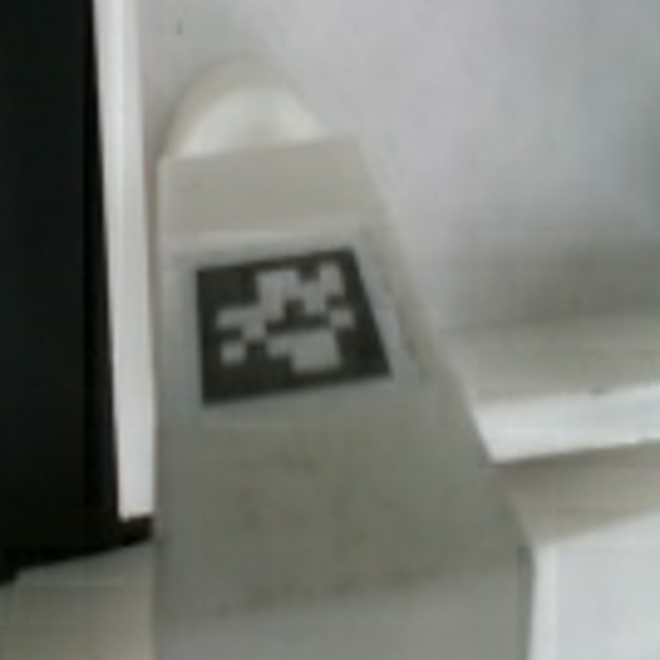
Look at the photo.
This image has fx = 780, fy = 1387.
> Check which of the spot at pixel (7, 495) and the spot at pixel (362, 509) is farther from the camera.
The spot at pixel (7, 495) lies farther out.
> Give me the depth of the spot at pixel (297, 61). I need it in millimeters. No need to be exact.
Close to 154 mm.
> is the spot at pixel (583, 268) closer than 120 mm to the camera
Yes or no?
no
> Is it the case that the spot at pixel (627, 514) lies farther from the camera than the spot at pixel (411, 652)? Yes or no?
yes
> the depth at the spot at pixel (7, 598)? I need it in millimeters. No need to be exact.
About 156 mm.
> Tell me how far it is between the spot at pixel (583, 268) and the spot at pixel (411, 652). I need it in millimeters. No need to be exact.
That's roughly 123 mm.
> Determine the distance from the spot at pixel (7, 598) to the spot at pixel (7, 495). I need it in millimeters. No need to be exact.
12 mm
